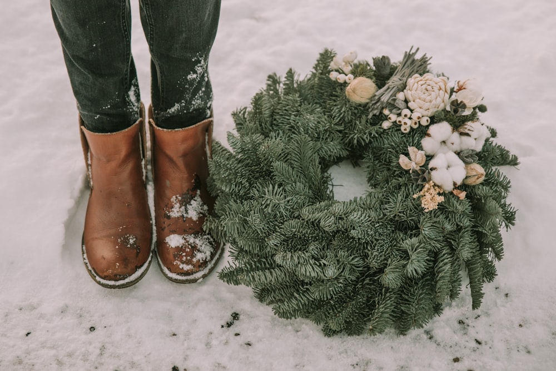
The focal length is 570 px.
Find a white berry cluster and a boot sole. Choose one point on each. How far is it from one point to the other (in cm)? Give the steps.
White berry cluster: pixel (405, 118), depth ≈ 83.0 cm
Boot sole: pixel (119, 282), depth ≈ 86.1 cm
Gap across the image ≈ 48.6 cm
Depth gap = 86.1 - 83.0 = 3.1 cm
Straight-line distance = √(gap across the image² + depth gap²) = √(48.6² + 3.1²) = 48.7 cm
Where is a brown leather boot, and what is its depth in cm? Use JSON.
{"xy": [116, 207], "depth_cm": 88.5}
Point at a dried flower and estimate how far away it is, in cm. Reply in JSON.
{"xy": [427, 93], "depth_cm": 81.6}
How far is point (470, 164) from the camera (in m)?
0.793
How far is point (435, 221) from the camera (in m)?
0.767
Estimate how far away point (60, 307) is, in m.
0.855
